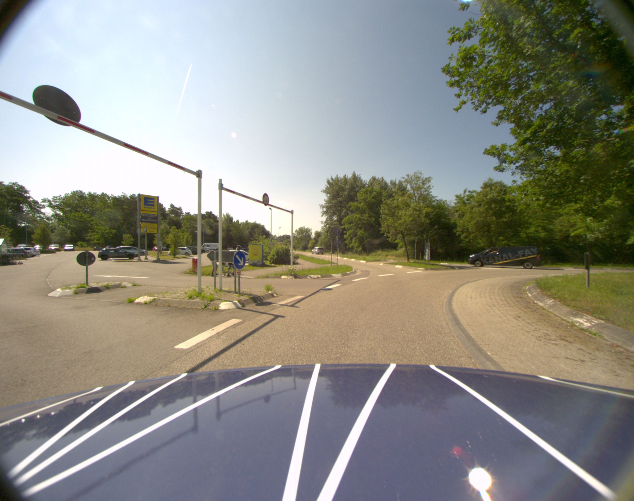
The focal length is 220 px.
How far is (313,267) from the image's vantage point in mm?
21264

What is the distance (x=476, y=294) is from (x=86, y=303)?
43.0 ft

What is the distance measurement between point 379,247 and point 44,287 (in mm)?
41518

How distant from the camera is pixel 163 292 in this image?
9.18 m

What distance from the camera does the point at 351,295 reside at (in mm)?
8066

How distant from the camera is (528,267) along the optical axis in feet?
58.9

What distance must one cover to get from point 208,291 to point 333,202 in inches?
1873

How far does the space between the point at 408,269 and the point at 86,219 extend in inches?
4227

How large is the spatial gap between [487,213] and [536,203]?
2167 cm

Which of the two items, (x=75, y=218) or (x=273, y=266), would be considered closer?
(x=273, y=266)

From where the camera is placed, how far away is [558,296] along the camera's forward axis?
6.08 metres

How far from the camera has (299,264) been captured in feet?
84.2

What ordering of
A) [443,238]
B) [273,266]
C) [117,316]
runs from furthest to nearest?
[443,238], [273,266], [117,316]

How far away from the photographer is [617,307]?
5141 mm

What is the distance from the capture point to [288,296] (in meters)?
8.14

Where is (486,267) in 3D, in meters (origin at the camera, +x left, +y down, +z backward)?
(-14.94, 1.31, -19.77)

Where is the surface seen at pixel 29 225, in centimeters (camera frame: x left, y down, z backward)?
(8575, -818, -6614)

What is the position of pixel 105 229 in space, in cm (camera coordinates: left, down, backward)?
(6866, -756, -7198)

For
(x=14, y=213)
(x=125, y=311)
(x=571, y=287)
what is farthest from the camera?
(x=14, y=213)

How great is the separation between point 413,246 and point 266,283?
30.0m

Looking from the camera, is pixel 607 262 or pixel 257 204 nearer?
pixel 257 204

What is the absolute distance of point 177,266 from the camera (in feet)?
70.0

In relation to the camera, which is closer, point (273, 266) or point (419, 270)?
point (419, 270)
